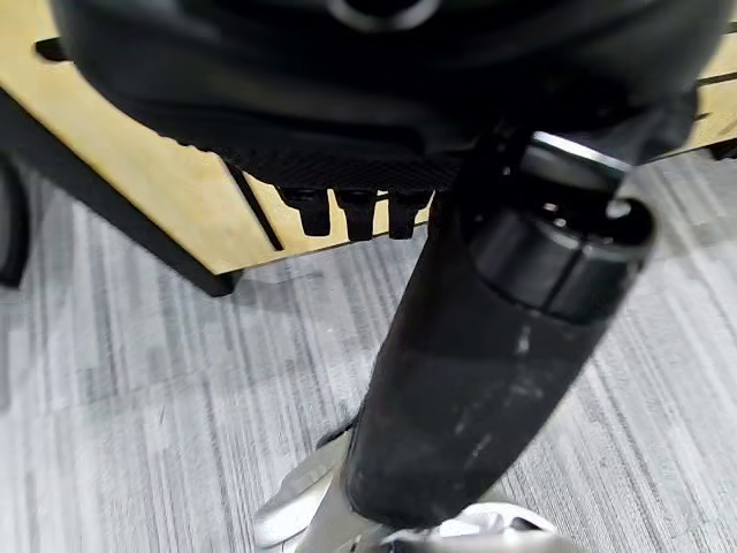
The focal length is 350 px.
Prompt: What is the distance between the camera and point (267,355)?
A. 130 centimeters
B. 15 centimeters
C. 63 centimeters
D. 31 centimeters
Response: C

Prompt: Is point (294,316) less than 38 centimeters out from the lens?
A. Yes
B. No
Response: B

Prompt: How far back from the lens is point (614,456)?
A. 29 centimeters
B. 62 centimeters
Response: B

